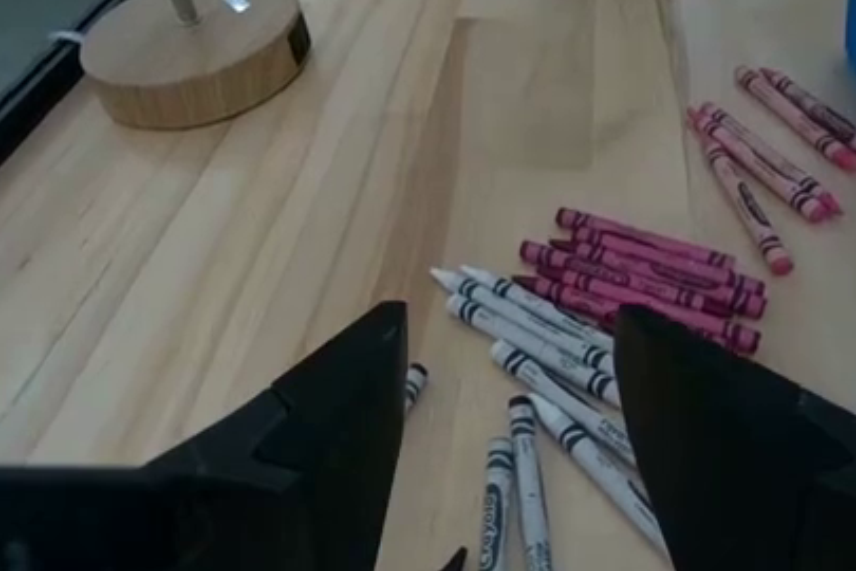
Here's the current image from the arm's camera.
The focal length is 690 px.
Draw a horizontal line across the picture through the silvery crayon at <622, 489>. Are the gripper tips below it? Nope.
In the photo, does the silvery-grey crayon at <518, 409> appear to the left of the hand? Nope.
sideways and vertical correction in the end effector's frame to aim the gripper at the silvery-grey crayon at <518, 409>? Right by 0.5 inches; down by 3.8 inches.
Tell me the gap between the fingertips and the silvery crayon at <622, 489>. 5.6 inches.
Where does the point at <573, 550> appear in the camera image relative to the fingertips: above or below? Below.
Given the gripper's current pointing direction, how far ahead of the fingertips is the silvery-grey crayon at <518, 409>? 4.5 inches.
